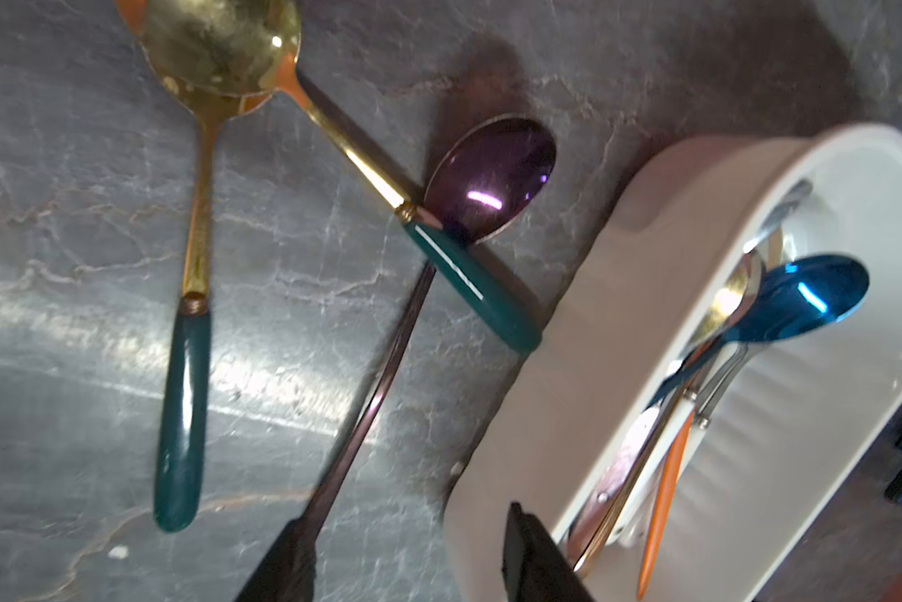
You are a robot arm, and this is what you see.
Relative to the hand, does the marbled teal handle near (x=474, y=282) fall on the left or right?
A. right B. left
A
Break down the path from the hand to the spoon near (x=493, y=172) into its three gripper-frame parts.
A. 3 cm to the left, then 5 cm down, then 9 cm forward B. 3 cm to the right, then 5 cm down, then 9 cm forward C. 3 cm to the left, then 5 cm up, then 9 cm forward D. 3 cm to the right, then 5 cm up, then 9 cm forward
D
Distance of the marbled teal handle near (x=474, y=282) from the lens?
A. 35 cm B. 17 cm
B
